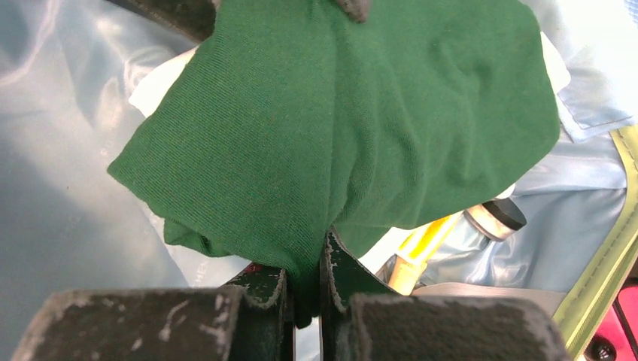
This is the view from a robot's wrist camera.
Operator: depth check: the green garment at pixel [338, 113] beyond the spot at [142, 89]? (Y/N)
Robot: N
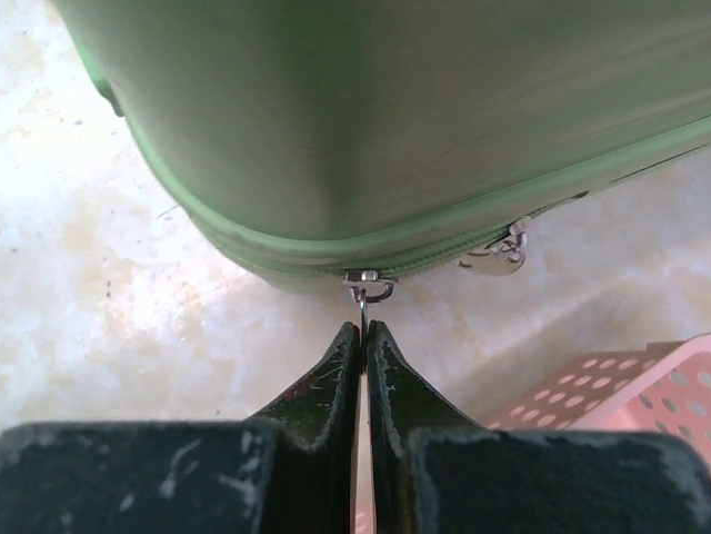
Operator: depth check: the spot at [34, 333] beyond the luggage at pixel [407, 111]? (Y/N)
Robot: Y
